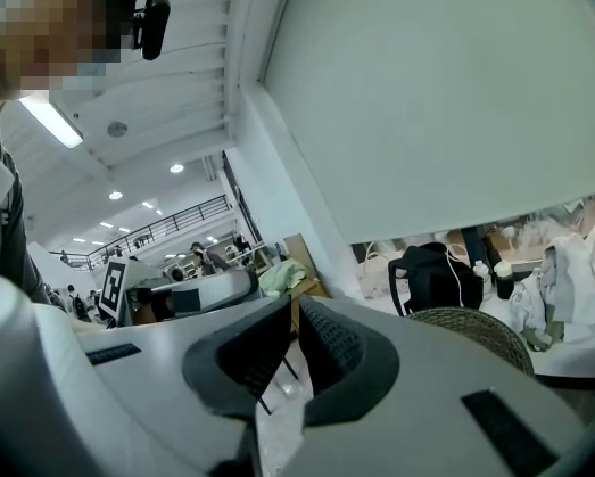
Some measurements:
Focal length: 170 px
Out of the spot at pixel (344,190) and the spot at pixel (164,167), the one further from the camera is the spot at pixel (164,167).
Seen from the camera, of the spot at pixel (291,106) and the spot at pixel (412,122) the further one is the spot at pixel (291,106).
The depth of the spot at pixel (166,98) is 114 cm.
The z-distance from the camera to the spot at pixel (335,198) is 125 cm.
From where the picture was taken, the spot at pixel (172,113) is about 136 cm away.
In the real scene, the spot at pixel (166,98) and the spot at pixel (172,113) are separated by 23 cm, point to point.
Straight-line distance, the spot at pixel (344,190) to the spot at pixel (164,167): 233 cm.
